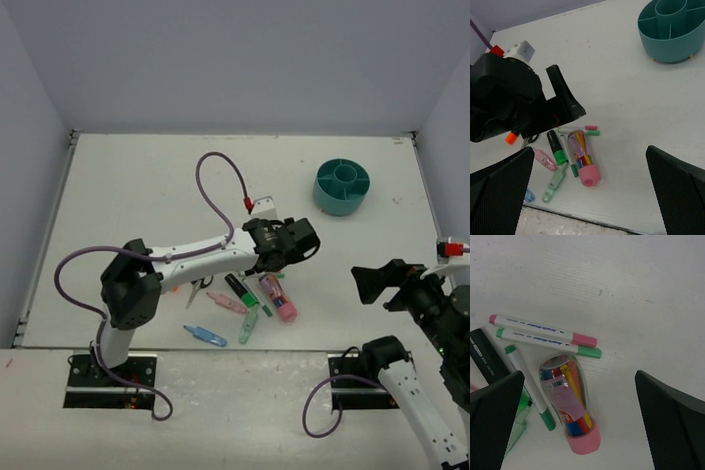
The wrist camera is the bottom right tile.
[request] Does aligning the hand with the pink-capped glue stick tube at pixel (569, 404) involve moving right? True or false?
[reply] False
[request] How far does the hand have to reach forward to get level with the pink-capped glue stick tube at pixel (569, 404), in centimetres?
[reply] About 1.6 centimetres
